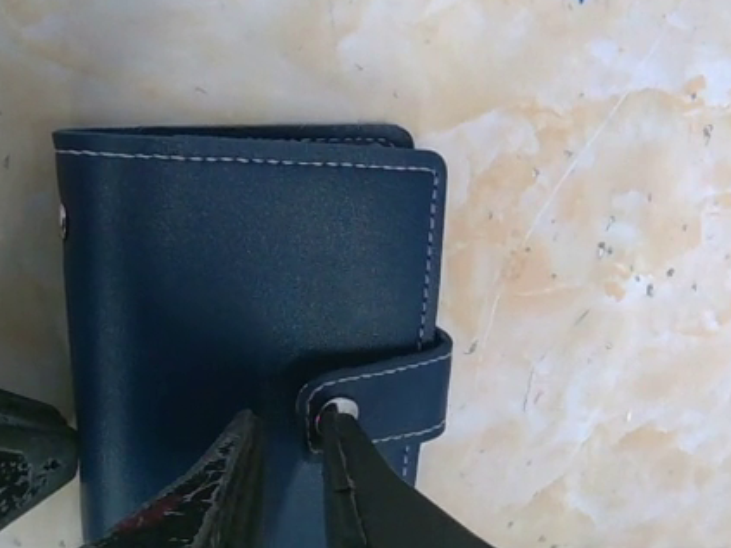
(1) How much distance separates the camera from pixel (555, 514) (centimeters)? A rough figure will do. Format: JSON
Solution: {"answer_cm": 21}
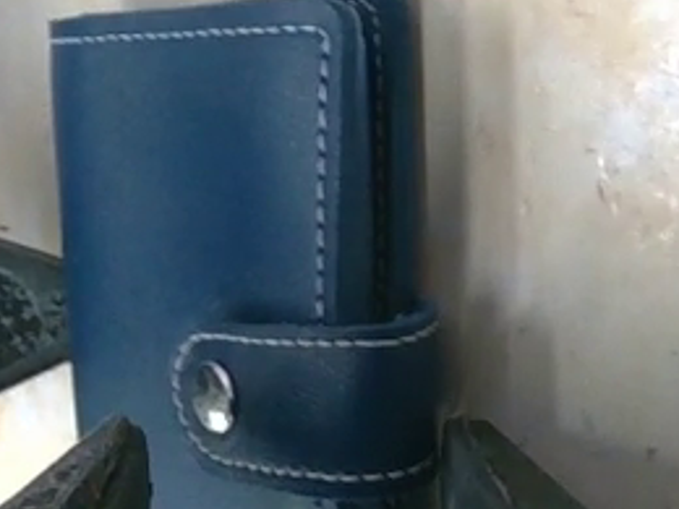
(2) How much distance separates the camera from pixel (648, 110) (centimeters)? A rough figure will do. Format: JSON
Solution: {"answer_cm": 13}
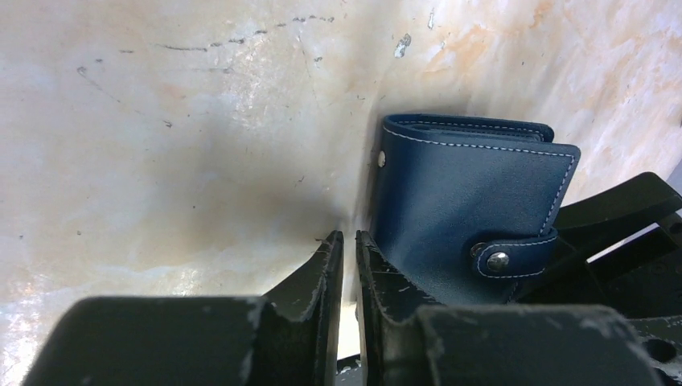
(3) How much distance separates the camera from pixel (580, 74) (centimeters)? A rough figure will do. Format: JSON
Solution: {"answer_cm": 21}
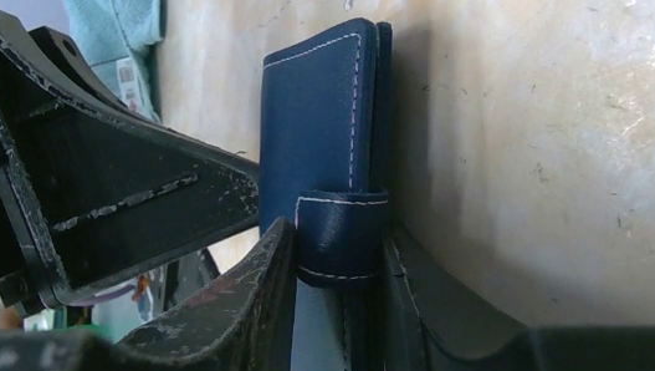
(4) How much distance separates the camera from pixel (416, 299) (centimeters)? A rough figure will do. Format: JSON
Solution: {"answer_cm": 9}
